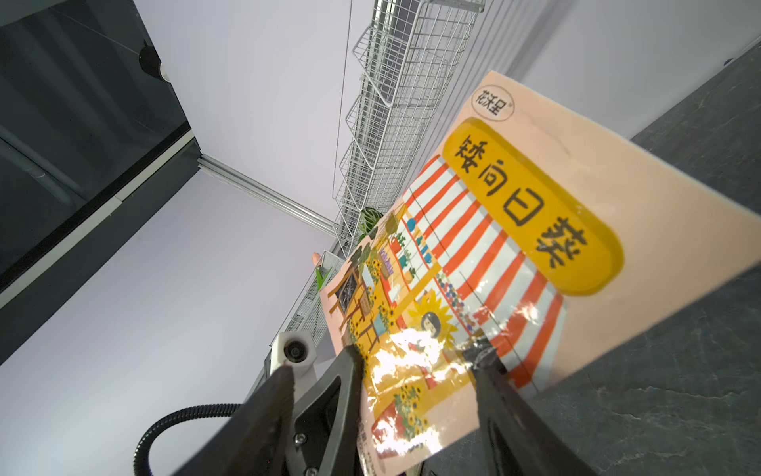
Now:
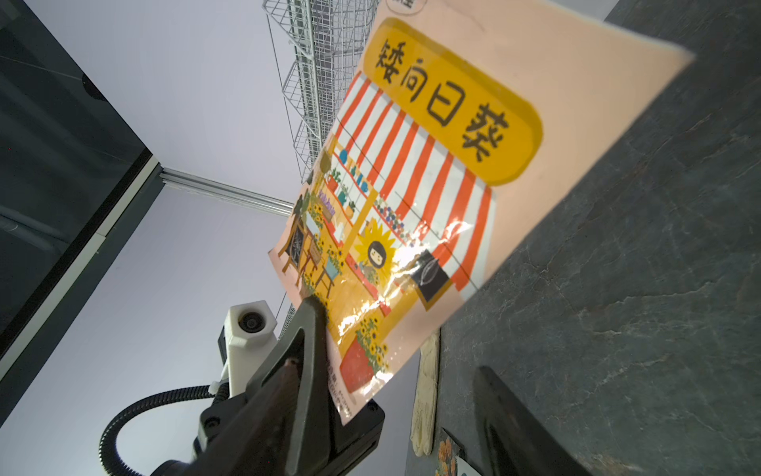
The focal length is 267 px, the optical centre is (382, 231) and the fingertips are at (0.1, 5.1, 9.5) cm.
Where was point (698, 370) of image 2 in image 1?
[715, 472]
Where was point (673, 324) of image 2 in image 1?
[694, 423]
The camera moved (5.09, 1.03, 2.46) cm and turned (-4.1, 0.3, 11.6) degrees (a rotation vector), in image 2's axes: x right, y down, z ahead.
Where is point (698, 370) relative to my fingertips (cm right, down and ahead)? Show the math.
In image 1: (715, 472)
Lens distortion: small
Without the rotation = (715, 472) rotated by (4.1, -0.3, -11.6) degrees = (732, 372)
Disparity in x = 732 - 698 = 34 px
Pixels from centre = 732 - 382 = 350 px
Depth = (focal length × move right - pixels from centre × move ahead) / disparity = (267 × 5.09 - 350 × 2.46) / 34 = (1359.03 - 861) / 34 = 498.03 / 34 = 14.6 cm
Right of the camera ≈ 17.4 cm
Down from the camera ≈ 7.2 cm
Offset = (right, down, depth) - fingertips = (17.4, 7.2, 14.6) - (0.1, 5.1, 9.5) = (17.3, 2.1, 5.1) cm
Between the fingers? no
